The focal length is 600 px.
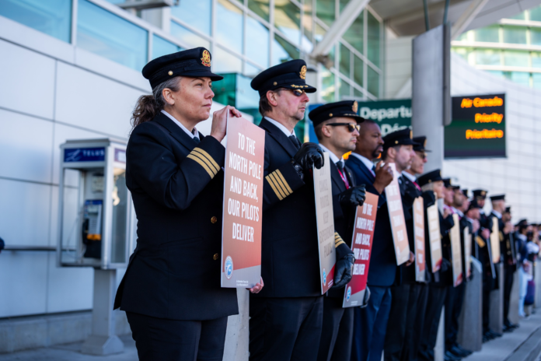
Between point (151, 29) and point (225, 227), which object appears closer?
point (225, 227)

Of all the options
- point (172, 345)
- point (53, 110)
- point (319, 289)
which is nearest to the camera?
point (172, 345)

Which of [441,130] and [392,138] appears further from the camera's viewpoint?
[441,130]

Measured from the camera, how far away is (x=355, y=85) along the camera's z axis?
64.4 feet

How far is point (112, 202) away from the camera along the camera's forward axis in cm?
663

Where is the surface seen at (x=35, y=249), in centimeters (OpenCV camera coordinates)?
(-252, 74, 641)

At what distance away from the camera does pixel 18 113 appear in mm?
6246

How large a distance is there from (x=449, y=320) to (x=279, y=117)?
5009 mm

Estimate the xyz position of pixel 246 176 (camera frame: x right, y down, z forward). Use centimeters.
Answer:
(-10, -2, 251)

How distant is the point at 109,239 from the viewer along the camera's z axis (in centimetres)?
641

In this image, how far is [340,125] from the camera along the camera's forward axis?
3941 mm

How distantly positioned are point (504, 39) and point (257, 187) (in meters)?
32.3

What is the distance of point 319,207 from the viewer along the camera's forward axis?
9.85 ft

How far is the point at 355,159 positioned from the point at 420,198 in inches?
37.6

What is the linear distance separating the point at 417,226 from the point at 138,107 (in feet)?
10.5

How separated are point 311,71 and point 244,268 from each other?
1138 centimetres

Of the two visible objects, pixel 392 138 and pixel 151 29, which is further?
pixel 151 29

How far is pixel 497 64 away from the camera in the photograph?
104ft

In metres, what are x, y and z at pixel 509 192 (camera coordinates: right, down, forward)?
(12.37, 0.62, 30.97)

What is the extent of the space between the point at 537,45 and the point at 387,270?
31588 mm

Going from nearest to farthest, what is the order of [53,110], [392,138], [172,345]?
[172,345] → [392,138] → [53,110]

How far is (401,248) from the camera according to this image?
445cm

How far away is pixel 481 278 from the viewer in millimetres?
7875
